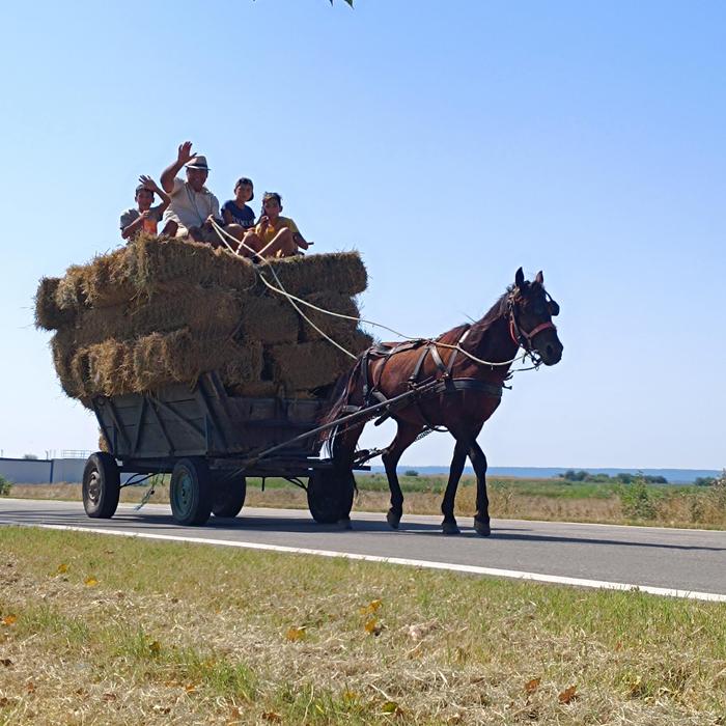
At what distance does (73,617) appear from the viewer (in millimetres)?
6680

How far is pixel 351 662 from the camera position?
5363mm

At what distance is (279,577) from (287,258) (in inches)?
273

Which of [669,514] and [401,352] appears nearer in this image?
[401,352]

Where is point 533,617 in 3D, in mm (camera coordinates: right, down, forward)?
(901, 1345, 6406)

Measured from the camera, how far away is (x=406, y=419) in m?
14.0

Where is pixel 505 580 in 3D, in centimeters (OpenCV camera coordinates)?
(96, 146, 817)

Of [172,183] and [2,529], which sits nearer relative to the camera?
[2,529]

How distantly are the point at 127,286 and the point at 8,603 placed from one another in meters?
7.67

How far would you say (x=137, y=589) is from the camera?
774 centimetres

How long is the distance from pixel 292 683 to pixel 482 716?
883mm

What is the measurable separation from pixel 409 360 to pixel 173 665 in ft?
28.4

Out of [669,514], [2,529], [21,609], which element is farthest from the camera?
[669,514]

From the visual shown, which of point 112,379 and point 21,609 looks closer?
point 21,609

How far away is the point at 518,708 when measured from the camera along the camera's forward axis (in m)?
4.65

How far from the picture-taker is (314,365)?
1480 cm

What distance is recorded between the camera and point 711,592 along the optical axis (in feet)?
25.5

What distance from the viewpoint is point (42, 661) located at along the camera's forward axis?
5758 millimetres

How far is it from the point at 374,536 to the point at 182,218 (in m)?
5.03

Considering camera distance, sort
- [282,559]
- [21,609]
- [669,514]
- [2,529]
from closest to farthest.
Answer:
[21,609] < [282,559] < [2,529] < [669,514]

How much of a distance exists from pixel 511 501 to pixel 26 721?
18.6m

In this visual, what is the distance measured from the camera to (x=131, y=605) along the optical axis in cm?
707

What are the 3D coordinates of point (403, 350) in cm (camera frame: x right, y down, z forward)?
(48, -15, 1418)
